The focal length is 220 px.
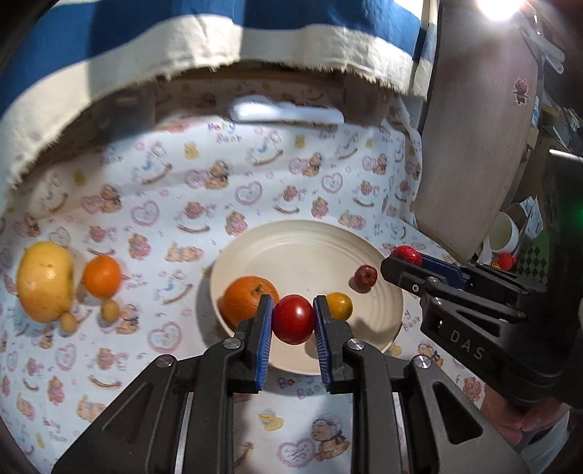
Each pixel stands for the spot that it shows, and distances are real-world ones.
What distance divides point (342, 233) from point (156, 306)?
23.7 cm

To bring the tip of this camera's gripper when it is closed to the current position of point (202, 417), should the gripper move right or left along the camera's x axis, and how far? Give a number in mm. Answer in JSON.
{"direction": "left", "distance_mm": 22}

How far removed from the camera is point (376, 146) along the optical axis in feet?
1.066

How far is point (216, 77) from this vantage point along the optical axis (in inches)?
10.46

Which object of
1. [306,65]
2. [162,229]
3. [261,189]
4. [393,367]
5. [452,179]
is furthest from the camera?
[452,179]

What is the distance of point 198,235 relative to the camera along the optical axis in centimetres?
26.7

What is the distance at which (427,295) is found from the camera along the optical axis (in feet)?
0.352

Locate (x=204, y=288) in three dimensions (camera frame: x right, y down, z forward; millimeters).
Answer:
(-91, 48, 222)

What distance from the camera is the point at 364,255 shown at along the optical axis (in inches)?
10.57

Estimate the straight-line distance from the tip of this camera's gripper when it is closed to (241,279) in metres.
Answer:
0.068

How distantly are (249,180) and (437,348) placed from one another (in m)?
0.296

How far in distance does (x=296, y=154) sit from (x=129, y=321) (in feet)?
0.904

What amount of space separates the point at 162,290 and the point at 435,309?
0.796 ft

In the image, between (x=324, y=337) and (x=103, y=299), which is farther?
(x=103, y=299)

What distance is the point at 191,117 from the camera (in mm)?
230

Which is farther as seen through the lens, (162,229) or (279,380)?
(162,229)

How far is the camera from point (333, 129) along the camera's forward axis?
27.3 cm

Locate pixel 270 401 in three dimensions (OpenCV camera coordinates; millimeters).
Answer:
(-16, 125, 144)

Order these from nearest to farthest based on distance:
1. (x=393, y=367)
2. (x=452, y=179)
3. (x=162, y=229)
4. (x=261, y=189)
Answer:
(x=393, y=367) → (x=162, y=229) → (x=261, y=189) → (x=452, y=179)

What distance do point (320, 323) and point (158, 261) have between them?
0.744ft

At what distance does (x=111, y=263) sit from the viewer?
18.5cm

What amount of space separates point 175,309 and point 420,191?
449 millimetres

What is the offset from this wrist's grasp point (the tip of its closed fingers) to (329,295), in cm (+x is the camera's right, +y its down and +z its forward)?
(3.6, 1.3, 6.9)

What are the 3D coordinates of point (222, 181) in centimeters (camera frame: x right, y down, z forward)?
(-8.0, -7.3, 24.9)

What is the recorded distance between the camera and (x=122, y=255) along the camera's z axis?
0.222 metres

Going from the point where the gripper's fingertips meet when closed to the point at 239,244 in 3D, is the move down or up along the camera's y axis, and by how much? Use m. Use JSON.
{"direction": "up", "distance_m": 0.034}

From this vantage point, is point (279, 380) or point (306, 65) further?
point (306, 65)
